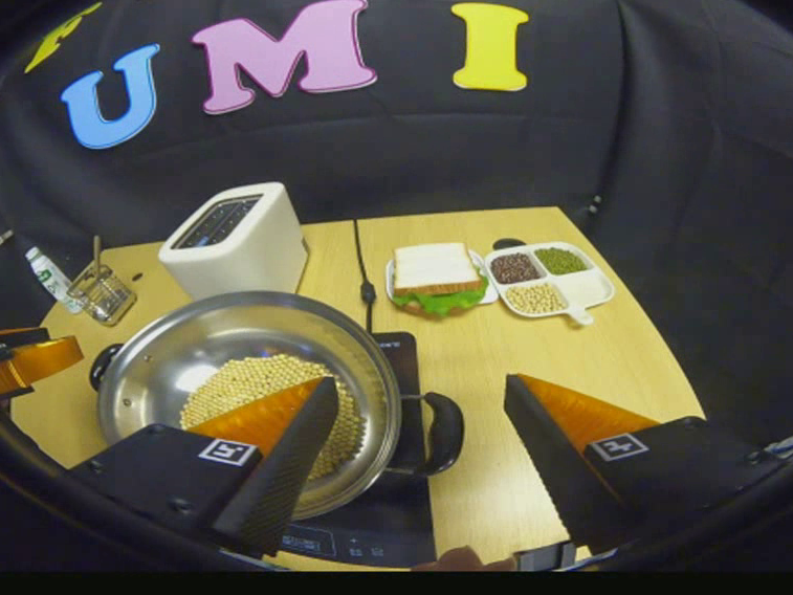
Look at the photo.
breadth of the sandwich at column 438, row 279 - 10 centimeters.
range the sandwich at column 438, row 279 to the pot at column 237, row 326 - 21 centimeters.
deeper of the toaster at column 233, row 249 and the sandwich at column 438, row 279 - The sandwich.
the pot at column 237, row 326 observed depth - 25 centimeters.
